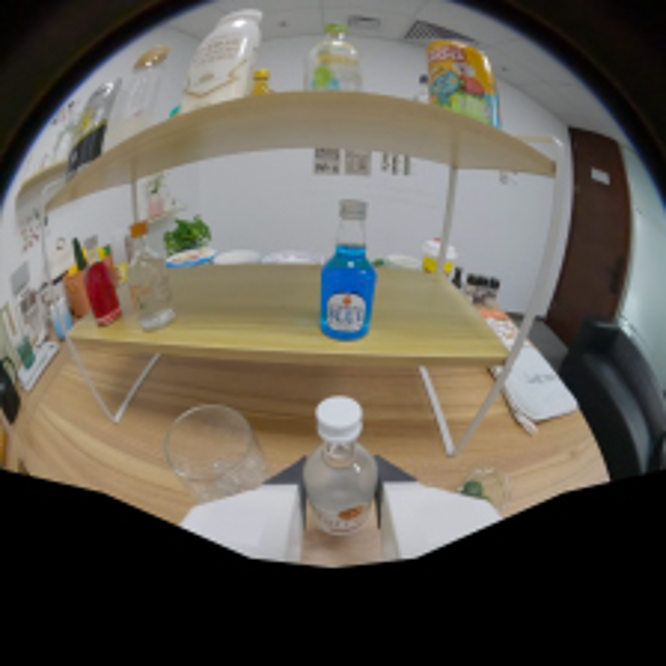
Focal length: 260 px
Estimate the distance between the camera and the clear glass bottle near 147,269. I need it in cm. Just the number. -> 16.8
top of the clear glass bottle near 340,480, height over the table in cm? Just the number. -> 19.9
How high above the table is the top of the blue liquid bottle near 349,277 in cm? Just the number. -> 25.4
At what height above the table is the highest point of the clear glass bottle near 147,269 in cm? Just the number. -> 24.2
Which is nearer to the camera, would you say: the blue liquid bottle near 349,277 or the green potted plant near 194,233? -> blue liquid bottle
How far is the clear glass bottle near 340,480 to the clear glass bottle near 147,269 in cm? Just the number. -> 20.6
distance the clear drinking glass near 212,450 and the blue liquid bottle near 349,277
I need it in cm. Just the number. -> 17.7
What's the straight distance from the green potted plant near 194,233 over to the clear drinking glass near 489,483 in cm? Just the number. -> 151.2
